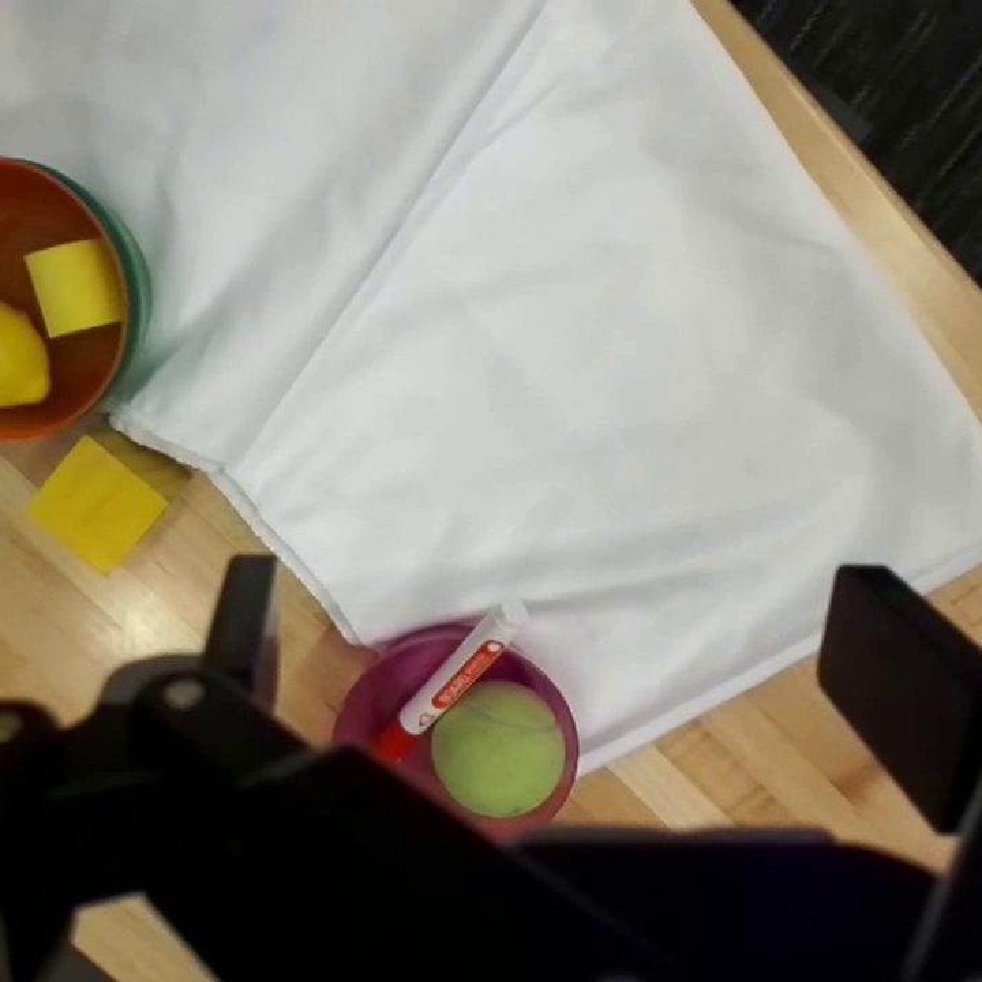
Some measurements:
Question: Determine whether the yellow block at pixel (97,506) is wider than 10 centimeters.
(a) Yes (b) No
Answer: b

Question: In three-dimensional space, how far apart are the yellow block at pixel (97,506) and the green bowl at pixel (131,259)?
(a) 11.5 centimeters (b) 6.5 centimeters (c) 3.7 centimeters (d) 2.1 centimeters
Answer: a

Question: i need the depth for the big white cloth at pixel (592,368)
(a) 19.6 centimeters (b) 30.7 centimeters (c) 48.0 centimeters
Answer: c

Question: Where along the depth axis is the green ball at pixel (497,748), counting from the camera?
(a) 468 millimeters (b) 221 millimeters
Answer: a

